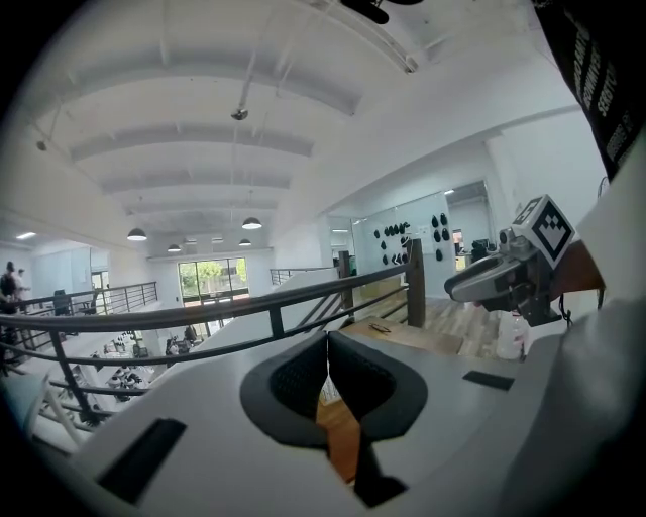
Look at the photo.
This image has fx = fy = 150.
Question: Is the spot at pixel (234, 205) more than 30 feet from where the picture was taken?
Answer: Nope.

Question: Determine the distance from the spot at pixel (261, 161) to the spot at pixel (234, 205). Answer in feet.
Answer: 7.0 feet.

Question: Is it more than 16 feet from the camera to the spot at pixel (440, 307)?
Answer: Nope.

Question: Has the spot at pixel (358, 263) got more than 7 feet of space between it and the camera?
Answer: Yep.

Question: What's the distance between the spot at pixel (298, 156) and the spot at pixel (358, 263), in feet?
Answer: 11.0 feet.

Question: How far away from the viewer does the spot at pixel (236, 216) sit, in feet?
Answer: 17.2 feet.

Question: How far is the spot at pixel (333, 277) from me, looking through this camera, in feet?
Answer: 9.2 feet.

